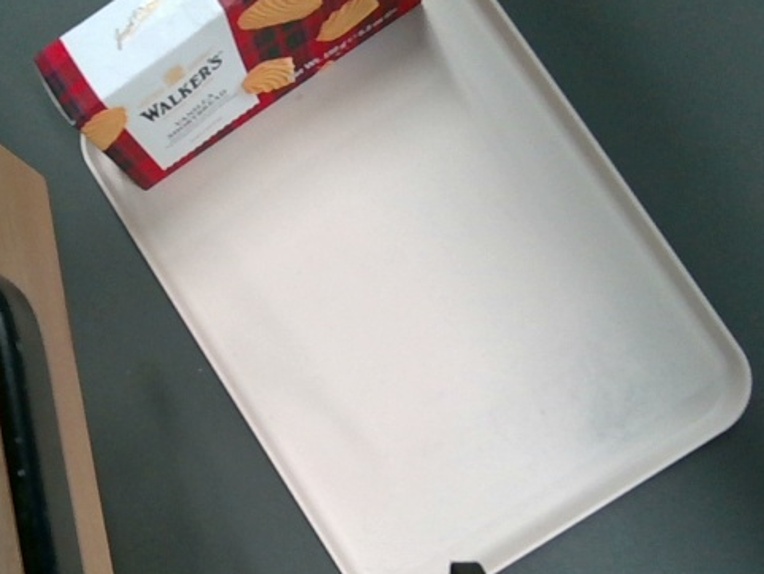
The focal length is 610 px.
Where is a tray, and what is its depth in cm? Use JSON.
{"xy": [453, 299], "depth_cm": 37.7}
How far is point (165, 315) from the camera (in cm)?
39.4
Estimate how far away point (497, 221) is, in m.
0.376
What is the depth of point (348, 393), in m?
0.380
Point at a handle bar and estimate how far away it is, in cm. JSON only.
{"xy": [24, 442], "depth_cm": 11.6}
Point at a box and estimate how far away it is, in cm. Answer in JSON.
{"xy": [215, 61], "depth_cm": 32.3}
